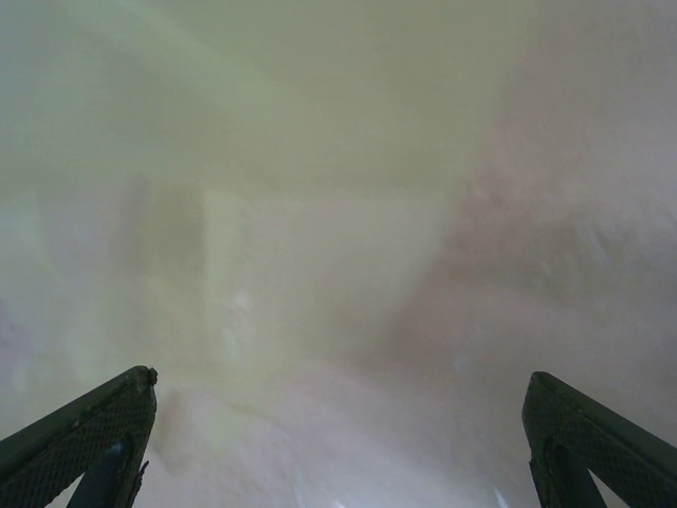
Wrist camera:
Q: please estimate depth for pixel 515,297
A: About 14.0 cm from the camera.
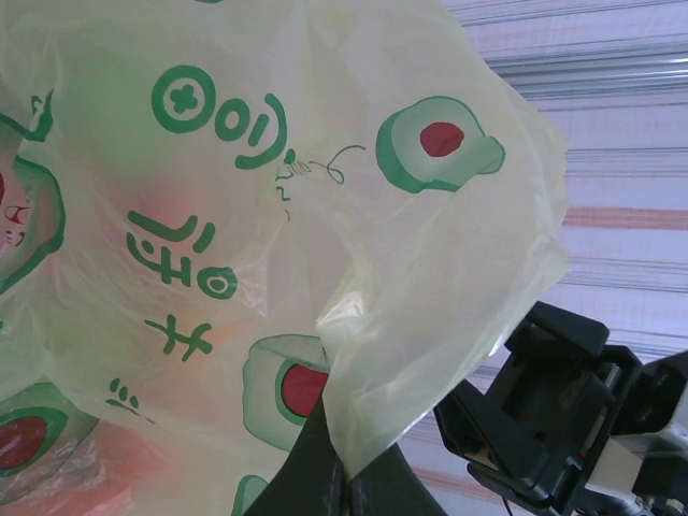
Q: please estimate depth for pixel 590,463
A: About 20.3 cm from the camera.
